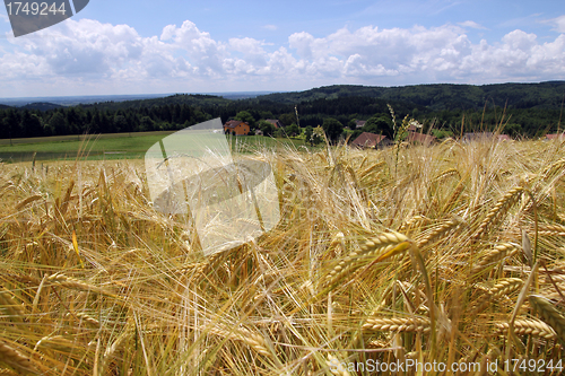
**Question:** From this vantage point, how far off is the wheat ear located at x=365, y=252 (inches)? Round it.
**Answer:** 11 in

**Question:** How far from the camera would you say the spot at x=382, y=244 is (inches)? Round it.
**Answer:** 11 in

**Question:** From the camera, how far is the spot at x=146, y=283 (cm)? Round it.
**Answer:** 36 cm

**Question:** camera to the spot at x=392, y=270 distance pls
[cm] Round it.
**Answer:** 35 cm

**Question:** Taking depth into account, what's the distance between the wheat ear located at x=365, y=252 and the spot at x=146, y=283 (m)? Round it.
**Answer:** 0.24 m

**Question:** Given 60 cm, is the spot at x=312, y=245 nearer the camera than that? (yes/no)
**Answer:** Yes

